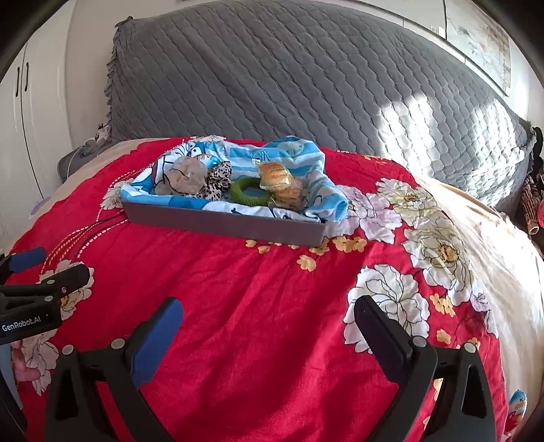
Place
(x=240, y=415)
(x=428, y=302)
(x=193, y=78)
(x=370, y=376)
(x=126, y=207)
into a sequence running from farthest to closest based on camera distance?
(x=193, y=78) > (x=126, y=207) > (x=428, y=302) > (x=370, y=376) > (x=240, y=415)

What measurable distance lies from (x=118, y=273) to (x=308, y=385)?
0.235 metres

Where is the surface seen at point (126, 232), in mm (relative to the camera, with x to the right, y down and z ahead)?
(-211, -7, 255)

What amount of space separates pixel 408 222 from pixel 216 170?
31.8 centimetres

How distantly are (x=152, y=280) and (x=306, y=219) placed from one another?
18.3cm

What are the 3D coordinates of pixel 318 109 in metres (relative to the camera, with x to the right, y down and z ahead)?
(0.142, -0.375, 0.524)

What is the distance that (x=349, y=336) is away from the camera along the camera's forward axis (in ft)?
0.525

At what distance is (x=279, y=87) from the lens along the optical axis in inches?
19.79

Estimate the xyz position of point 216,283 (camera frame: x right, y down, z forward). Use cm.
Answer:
(-5.4, 4.7, 20.2)

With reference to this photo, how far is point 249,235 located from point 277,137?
1.473 feet

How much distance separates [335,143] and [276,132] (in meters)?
0.184

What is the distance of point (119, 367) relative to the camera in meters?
0.049

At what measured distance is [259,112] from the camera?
1.802ft

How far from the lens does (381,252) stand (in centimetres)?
22.7

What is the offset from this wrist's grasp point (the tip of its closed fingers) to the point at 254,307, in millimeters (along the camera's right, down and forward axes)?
(-15, 28, 55)

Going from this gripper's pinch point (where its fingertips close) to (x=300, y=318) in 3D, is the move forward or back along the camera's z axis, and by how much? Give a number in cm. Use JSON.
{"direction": "forward", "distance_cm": 4.5}

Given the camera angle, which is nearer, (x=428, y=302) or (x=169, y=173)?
(x=428, y=302)

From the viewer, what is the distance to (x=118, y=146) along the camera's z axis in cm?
54.6

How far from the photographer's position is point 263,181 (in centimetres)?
26.7

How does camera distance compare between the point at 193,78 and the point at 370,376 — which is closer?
the point at 370,376

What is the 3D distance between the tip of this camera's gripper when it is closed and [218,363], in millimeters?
78

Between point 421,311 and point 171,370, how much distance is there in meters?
0.244

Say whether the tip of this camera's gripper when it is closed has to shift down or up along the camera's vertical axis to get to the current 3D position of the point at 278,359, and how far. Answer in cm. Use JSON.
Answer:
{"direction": "down", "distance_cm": 6.1}

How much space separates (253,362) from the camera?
14.4 cm

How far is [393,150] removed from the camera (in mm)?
546

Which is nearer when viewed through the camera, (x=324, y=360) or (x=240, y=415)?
(x=240, y=415)

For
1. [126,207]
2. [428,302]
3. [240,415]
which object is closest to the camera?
[240,415]
